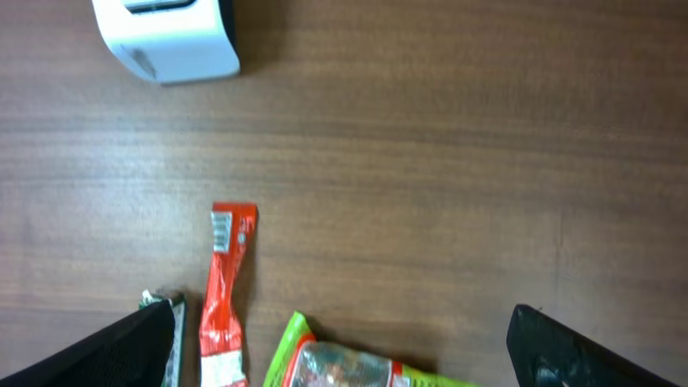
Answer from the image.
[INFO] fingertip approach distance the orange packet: 4.9 inches
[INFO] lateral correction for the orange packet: left 3.7 inches
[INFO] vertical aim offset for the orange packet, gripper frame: down 5.5 inches
